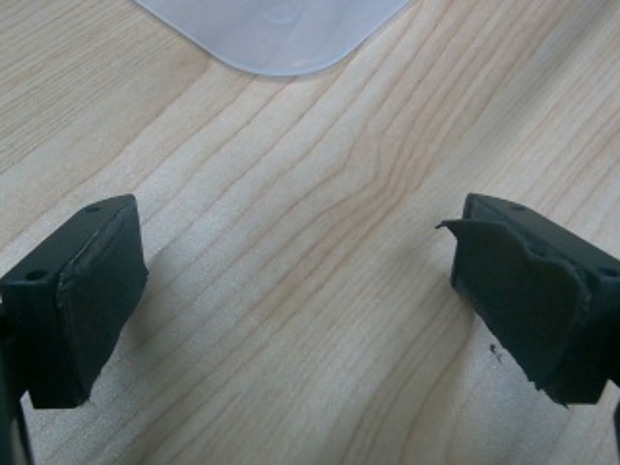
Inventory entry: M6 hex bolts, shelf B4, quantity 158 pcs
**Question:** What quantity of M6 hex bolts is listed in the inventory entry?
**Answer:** 158 pcs

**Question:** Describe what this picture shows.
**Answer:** A pale wood-grain surface seen from above, with a translucent, whitish rounded-corner object at the top edge and dark jaws at either side.

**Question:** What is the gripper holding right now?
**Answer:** Nothing; it's empty.

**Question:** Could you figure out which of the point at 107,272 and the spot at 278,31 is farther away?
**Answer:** Looks like the spot at 278,31.

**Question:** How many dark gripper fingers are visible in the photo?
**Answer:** Two dark gripper fingers are visible.

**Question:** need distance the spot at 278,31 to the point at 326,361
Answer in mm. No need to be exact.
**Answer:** roughly 105 millimetres

